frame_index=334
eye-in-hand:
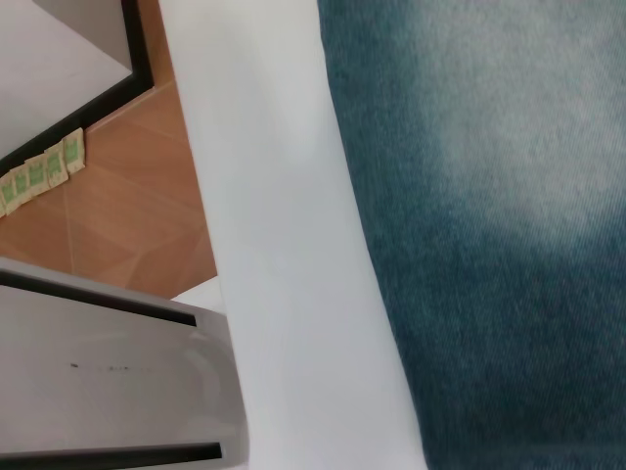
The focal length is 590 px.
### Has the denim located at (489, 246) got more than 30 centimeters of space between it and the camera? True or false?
false

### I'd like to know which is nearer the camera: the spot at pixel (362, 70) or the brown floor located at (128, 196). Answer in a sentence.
Of the spot at pixel (362, 70) and the brown floor located at (128, 196), the one in front from the camera's view is the spot at pixel (362, 70).

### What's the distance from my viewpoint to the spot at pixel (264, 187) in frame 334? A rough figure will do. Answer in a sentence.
The camera is separated from the spot at pixel (264, 187) in frame 334 by 29 centimeters.

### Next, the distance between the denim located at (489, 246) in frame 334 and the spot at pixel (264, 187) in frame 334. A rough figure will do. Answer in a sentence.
A string stretched from the denim located at (489, 246) in frame 334 to the spot at pixel (264, 187) in frame 334 would measure 11 centimeters.

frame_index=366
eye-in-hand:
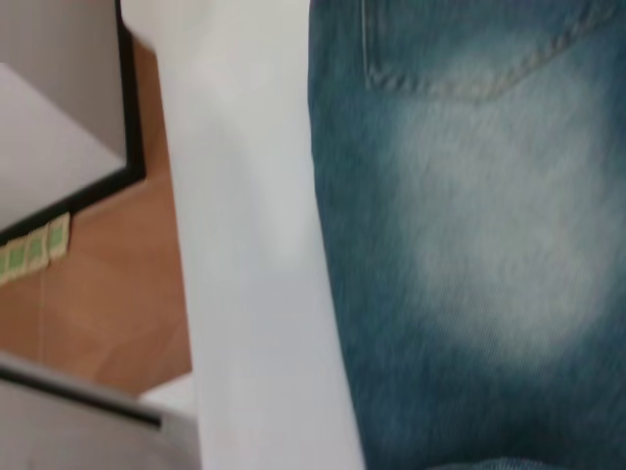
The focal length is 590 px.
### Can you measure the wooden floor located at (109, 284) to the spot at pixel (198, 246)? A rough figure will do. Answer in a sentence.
The actual distance between the wooden floor located at (109, 284) and the spot at pixel (198, 246) is close to 109 centimeters.

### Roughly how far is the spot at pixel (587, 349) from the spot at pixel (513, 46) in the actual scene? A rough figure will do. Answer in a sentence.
The actual distance between the spot at pixel (587, 349) and the spot at pixel (513, 46) is close to 15 centimeters.

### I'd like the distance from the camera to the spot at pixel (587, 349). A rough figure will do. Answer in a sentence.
The depth of the spot at pixel (587, 349) is 23 centimeters.

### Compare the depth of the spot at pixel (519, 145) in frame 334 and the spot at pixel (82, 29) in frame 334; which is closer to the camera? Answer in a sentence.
Comparing the spot at pixel (519, 145) in frame 334 and the spot at pixel (82, 29) in frame 334, the smaller distance from the camera belongs to the spot at pixel (519, 145) in frame 334.

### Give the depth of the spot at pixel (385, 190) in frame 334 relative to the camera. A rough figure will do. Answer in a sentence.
The spot at pixel (385, 190) in frame 334 sits 26 centimeters from the camera.

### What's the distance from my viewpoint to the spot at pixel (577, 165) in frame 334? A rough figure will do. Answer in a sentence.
The spot at pixel (577, 165) in frame 334 has a depth from the camera of 23 centimeters.

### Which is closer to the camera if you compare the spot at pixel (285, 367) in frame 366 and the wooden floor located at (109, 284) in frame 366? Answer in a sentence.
In the depth comparison of the spot at pixel (285, 367) in frame 366 and the wooden floor located at (109, 284) in frame 366, the closer one is the spot at pixel (285, 367) in frame 366.

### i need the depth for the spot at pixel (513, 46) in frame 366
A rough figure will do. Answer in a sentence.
The z-distance from the camera to the spot at pixel (513, 46) in frame 366 is 29 centimeters.

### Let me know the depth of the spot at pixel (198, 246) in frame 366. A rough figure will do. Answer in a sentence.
The camera is separated from the spot at pixel (198, 246) in frame 366 by 32 centimeters.

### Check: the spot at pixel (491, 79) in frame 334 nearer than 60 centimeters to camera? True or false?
true

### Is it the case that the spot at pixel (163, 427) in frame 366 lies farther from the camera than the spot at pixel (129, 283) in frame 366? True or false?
false

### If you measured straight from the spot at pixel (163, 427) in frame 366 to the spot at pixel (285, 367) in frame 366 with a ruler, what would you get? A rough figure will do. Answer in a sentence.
As the crow flies, the spot at pixel (163, 427) in frame 366 to the spot at pixel (285, 367) in frame 366 is 46 centimeters.

